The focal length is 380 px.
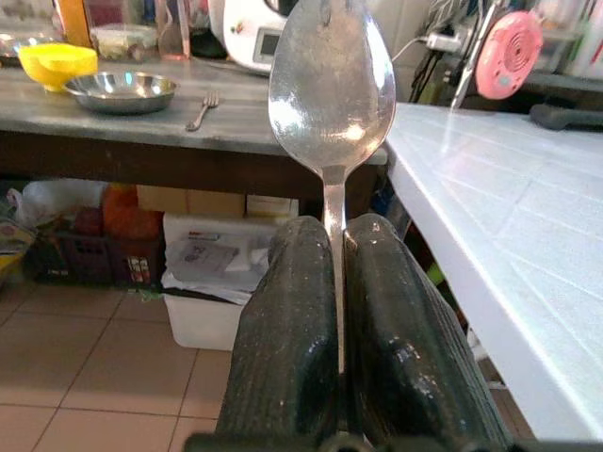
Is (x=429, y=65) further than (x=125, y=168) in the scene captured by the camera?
Yes

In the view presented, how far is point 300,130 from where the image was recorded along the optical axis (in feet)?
0.402

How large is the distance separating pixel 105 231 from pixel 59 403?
0.480 m

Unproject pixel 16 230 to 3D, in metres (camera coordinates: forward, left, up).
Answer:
(1.089, 0.811, -0.028)

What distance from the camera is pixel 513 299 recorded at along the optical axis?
25.1 cm

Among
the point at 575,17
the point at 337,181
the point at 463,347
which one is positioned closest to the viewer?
the point at 463,347

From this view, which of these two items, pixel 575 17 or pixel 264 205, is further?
pixel 264 205

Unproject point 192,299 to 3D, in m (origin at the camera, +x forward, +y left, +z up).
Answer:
(0.953, 0.269, -0.198)

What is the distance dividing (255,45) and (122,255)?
76.0cm

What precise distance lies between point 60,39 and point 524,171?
2.852 ft

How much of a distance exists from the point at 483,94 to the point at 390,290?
78.1 cm

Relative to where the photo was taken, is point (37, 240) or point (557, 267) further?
point (37, 240)

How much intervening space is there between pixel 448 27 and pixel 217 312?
88.1cm

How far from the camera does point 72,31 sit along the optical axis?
81.0cm

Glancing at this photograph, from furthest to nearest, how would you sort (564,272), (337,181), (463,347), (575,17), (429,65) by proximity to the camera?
(429,65)
(575,17)
(564,272)
(337,181)
(463,347)

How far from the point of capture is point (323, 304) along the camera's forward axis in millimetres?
63

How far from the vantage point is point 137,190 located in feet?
3.633

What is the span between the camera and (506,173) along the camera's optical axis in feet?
1.553

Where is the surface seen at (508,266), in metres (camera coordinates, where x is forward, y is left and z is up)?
(0.285, -0.156, -0.035)

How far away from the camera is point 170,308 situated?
98.3 cm

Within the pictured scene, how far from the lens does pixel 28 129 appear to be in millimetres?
488

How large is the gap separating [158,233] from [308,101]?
1140 mm

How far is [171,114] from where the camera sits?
55.2 cm
